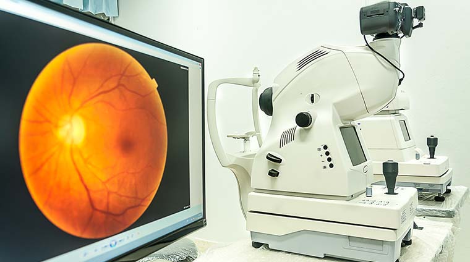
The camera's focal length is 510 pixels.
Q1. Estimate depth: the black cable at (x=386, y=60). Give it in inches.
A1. Estimated at 54.7 in.

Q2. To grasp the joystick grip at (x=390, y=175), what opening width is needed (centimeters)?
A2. I'd estimate 4.0 cm.

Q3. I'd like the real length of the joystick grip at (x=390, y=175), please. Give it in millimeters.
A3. 95 mm, roughly.

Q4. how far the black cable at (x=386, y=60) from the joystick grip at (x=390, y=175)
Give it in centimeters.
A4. Straight line: 32.3 cm.

